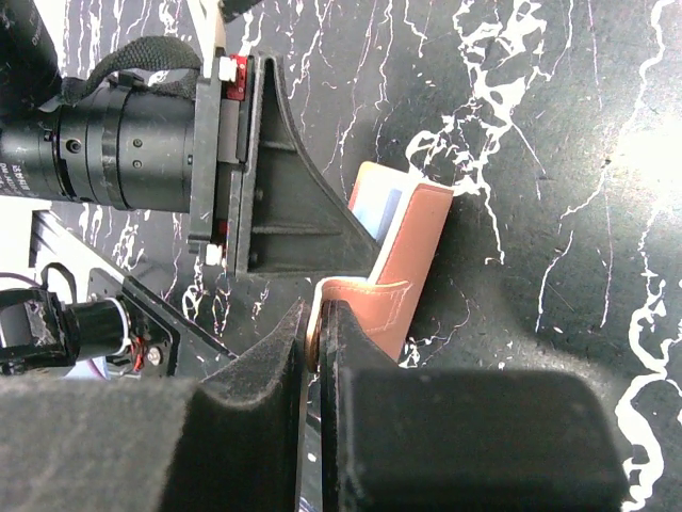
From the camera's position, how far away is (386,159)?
0.869ft

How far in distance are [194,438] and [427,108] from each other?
244mm

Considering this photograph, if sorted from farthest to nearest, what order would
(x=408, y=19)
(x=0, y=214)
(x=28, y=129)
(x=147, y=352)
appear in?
(x=0, y=214) > (x=147, y=352) > (x=408, y=19) > (x=28, y=129)

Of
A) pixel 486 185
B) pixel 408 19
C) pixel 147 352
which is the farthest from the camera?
pixel 147 352

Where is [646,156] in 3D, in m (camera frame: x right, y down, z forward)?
(0.136, -0.046, 0.185)

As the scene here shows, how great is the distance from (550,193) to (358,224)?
0.097 m

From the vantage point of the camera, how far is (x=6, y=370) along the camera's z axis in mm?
355

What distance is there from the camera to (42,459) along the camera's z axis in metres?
0.029

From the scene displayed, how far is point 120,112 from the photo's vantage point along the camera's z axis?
0.181 metres

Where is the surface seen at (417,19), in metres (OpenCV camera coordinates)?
(0.045, -0.143, 0.248)

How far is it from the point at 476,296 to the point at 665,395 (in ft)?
0.308

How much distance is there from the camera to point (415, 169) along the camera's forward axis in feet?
0.831

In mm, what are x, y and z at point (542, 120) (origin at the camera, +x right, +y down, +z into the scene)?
(101, -70, 209)

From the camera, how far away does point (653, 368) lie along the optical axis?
7.35 inches

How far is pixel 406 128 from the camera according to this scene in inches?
10.06

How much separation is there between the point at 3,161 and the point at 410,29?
0.222m

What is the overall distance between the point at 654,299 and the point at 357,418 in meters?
0.205

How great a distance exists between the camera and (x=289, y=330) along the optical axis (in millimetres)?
116

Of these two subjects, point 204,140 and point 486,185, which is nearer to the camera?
point 204,140

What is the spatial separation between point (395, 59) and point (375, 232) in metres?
0.113

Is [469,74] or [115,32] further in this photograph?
[115,32]

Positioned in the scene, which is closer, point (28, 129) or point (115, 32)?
point (28, 129)

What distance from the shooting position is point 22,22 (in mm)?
137
